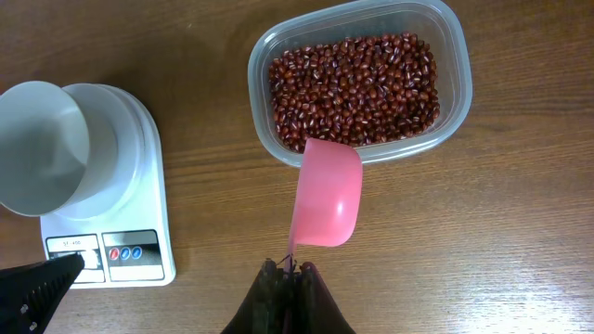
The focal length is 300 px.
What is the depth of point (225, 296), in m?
0.320
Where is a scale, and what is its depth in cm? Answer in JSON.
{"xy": [109, 227], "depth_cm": 32.3}
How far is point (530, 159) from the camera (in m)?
0.267
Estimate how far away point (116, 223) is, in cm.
32.1
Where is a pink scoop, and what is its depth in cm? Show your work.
Position in the image: (330, 174)
Edges: (320, 245), (336, 143)
Size in pixels = √((336 - 320)² + (245 - 143)²) = 103 px
Real size ≈ 3.9 cm
Distance from the camera = focal length · real size / size in pixels = 300 · 3.9 / 103 = 11.4 cm
